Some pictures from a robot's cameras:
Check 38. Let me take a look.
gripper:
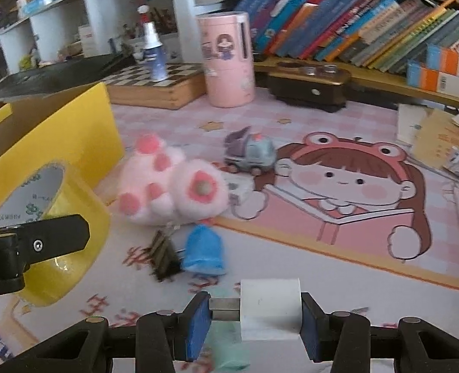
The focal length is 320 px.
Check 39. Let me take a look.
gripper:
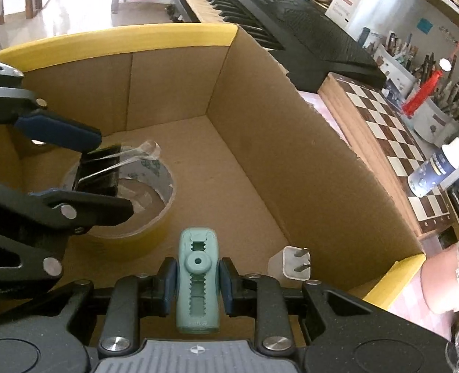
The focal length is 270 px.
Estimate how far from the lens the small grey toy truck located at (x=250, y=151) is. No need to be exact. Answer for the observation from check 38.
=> The depth at the small grey toy truck located at (x=250, y=151) is 0.36 m.
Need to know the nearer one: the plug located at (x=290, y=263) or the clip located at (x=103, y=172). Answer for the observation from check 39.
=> Of the plug located at (x=290, y=263) and the clip located at (x=103, y=172), the camera is closer to the clip.
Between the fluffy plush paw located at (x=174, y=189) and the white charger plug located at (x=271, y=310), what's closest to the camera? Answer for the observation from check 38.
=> Looking at the fluffy plush paw located at (x=174, y=189) and the white charger plug located at (x=271, y=310), what sits nearer the lens is the white charger plug.
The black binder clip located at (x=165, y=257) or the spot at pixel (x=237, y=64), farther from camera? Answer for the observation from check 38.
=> Of the black binder clip located at (x=165, y=257) and the spot at pixel (x=237, y=64), the one with the larger depth is the spot at pixel (x=237, y=64).
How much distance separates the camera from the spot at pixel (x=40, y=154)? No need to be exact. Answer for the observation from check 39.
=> The z-distance from the camera to the spot at pixel (x=40, y=154) is 0.22 m.
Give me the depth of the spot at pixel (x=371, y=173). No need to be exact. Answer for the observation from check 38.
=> The spot at pixel (x=371, y=173) is at a depth of 0.35 m.
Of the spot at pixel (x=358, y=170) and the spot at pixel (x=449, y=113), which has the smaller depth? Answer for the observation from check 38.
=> The nearer to the camera, of the spot at pixel (x=358, y=170) and the spot at pixel (x=449, y=113), is the spot at pixel (x=358, y=170).
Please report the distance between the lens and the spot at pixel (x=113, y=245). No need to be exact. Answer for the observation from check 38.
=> Seen from the camera, the spot at pixel (x=113, y=245) lies at a depth of 0.31 m.
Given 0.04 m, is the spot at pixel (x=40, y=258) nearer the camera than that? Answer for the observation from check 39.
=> no
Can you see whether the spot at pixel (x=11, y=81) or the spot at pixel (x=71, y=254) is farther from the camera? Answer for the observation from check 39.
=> Of the pair the spot at pixel (x=11, y=81) and the spot at pixel (x=71, y=254), the one farther out is the spot at pixel (x=71, y=254).
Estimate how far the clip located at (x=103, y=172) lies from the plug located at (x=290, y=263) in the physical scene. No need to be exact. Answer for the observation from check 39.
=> The plug located at (x=290, y=263) and the clip located at (x=103, y=172) are 0.15 m apart.
